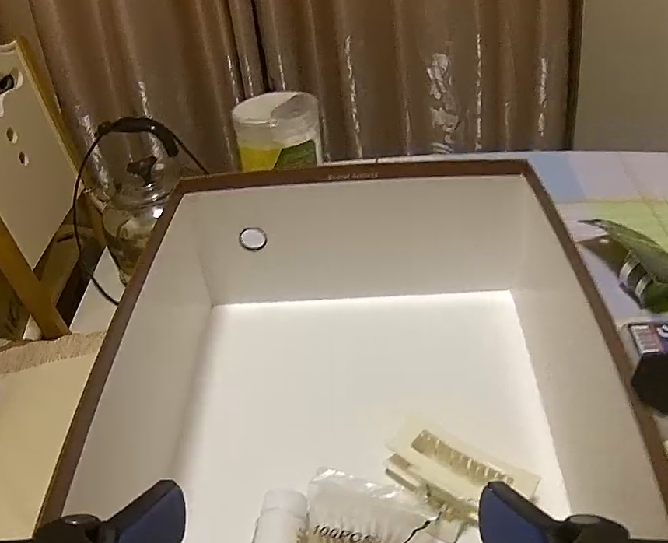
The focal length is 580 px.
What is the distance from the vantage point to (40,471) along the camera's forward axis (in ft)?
2.230

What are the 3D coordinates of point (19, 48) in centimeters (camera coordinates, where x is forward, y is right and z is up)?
(98.7, -62.5, 46.9)

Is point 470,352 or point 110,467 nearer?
point 110,467

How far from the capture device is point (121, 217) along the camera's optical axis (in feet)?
3.231

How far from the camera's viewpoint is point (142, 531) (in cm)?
10.3

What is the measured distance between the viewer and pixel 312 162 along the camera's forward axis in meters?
0.558

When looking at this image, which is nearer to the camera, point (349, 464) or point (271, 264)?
point (349, 464)

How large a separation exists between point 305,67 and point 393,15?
10.58 inches

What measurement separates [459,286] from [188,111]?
1.250 metres

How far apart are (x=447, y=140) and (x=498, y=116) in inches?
6.40

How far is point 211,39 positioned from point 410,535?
1377 mm

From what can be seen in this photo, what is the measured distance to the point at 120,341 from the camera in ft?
0.935

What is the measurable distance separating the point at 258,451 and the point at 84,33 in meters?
1.371

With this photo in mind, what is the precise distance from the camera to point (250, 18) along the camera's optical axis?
1.347 meters

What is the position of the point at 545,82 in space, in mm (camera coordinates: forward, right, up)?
(1447, 565, 524)

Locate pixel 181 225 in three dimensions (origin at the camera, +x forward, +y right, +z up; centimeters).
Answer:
(39.7, -10.6, 3.3)

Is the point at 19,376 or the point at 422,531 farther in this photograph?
the point at 19,376

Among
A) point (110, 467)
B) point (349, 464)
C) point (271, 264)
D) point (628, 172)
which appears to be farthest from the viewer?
point (628, 172)

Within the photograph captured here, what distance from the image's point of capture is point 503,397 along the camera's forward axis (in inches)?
14.45

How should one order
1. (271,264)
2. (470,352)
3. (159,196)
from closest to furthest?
(470,352) → (271,264) → (159,196)

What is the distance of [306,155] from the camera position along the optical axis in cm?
54.8

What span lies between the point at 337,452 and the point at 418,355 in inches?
3.85

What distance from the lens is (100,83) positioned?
55.97 inches
